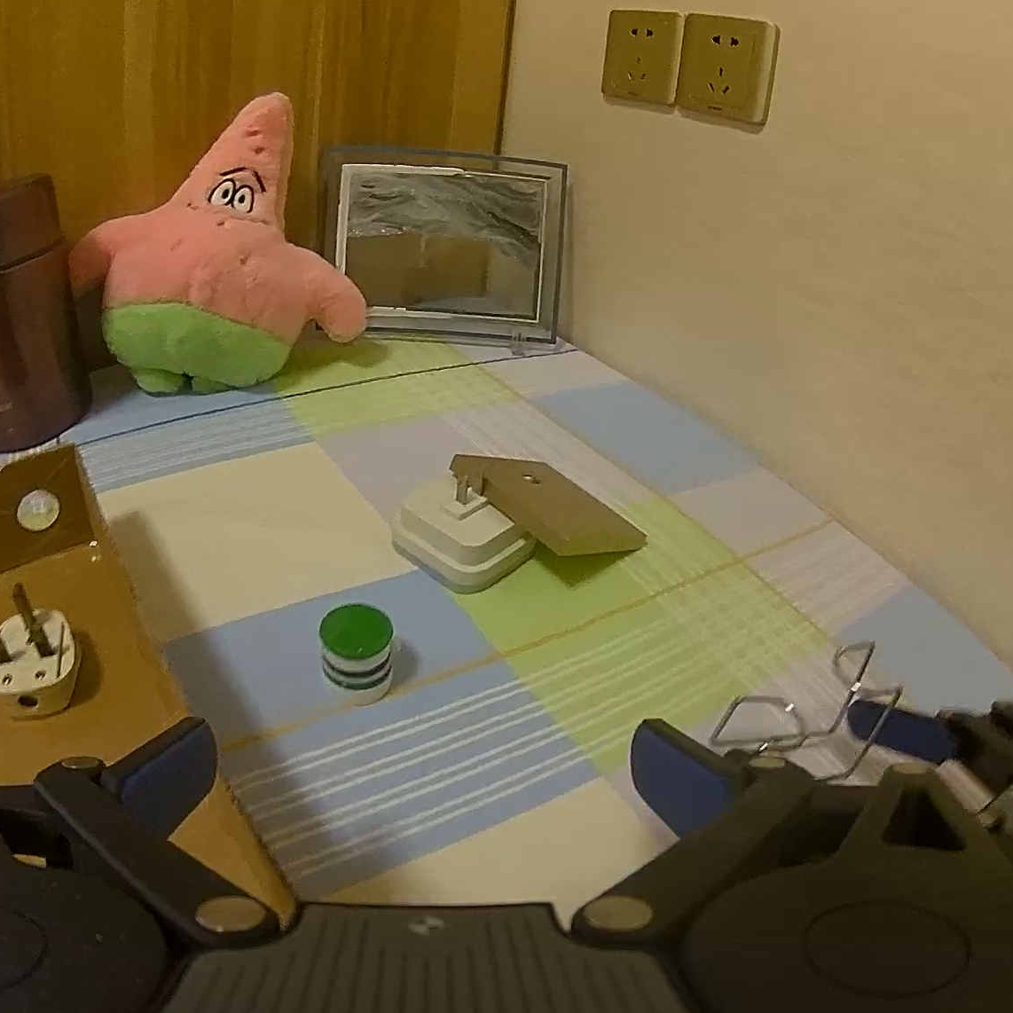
If a scanner read the photo column by column starting from the right, which would it reach first: the plush star or the brown flask?
1) the plush star 2) the brown flask
-> 1
If a cloth were dragged sideways across the view toward the left, which would be the final one it met, the brown flask or the plush star?
1) the brown flask 2) the plush star
-> 1
